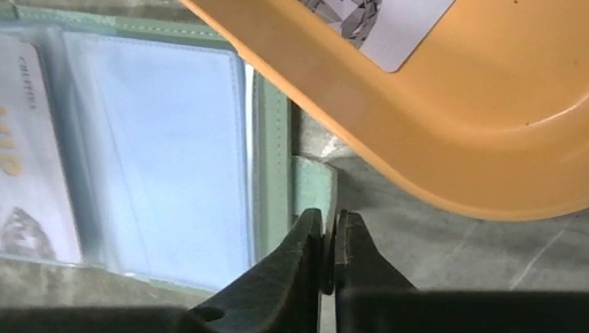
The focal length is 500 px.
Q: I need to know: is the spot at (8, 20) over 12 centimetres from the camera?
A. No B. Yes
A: B
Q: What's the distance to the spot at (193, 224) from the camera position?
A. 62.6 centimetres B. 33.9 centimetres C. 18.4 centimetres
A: C
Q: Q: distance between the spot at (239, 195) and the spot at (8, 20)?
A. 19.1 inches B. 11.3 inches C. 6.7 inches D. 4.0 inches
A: D
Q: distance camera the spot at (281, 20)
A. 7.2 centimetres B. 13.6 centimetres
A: B
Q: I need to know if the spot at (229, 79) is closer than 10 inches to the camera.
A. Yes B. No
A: A
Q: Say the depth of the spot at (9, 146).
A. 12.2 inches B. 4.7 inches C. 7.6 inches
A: C
